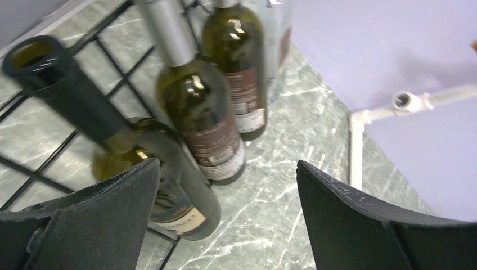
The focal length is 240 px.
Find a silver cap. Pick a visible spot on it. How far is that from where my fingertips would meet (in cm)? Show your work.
Where the fingertips would meet: pixel (227, 165), depth ≈ 14.9 cm
Silver cap: pixel (169, 34), depth ≈ 17.3 cm
Forward = object depth - fingertip depth = 17.3 - 14.9 = 2.4 cm
Right of the fingertips ≈ -4.3 cm
Down from the fingertips ≈ -9.1 cm
Distance = √(forward² + right² + down²) = √(2.4² + (-4.3)² + (-9.1)²) = 10.3 cm
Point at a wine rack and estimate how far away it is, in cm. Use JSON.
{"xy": [35, 174], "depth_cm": 14.8}
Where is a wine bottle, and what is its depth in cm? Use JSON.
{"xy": [232, 32], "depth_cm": 25.0}
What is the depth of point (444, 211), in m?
0.77
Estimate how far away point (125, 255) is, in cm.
10.4
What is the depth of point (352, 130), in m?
0.60
